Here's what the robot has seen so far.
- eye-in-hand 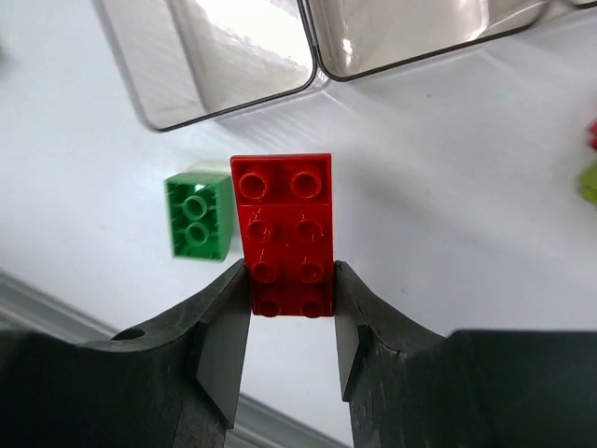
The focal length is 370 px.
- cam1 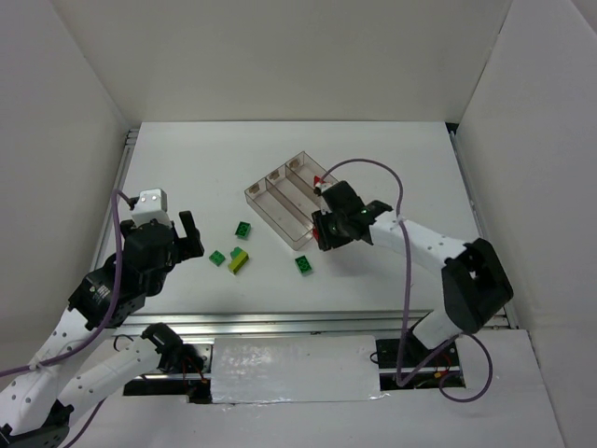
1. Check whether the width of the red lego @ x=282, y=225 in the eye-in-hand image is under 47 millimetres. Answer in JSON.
{"answer": true}
